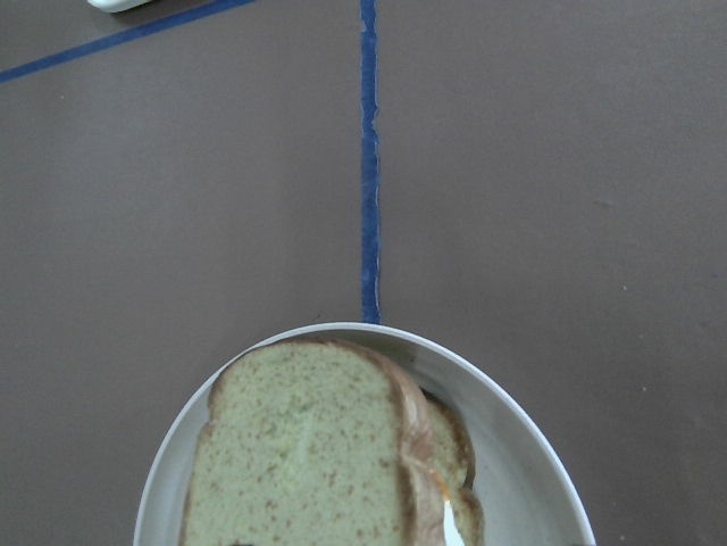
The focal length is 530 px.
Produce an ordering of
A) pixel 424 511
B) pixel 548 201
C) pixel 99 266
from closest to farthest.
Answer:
pixel 424 511
pixel 548 201
pixel 99 266

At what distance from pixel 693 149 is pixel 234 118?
0.240 meters

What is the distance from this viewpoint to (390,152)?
0.274 metres

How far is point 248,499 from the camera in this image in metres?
0.201

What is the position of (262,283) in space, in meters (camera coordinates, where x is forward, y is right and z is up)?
(0.285, -0.055, -0.007)

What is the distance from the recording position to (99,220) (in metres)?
0.339

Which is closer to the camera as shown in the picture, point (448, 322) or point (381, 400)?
point (381, 400)

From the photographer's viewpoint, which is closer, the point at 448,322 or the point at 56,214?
the point at 448,322

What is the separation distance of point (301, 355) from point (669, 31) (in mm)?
218

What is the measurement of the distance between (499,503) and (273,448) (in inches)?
3.74

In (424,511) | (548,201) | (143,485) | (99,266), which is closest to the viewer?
(424,511)

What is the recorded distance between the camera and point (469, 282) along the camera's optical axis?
245 mm

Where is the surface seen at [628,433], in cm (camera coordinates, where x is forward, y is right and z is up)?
(21.1, 10.6, -6.5)

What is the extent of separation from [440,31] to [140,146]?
0.200m

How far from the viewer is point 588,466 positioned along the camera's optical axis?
21.3 cm

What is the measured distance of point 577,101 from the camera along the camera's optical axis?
0.245m

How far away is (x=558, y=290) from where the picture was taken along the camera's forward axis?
0.231 metres

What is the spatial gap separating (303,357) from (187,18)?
262 millimetres

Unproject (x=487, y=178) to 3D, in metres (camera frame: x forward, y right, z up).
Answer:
(0.253, 0.059, 0.045)

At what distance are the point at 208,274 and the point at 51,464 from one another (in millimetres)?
150

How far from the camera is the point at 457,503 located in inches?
7.98

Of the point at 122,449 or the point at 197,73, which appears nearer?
the point at 122,449

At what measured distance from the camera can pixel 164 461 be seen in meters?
0.250
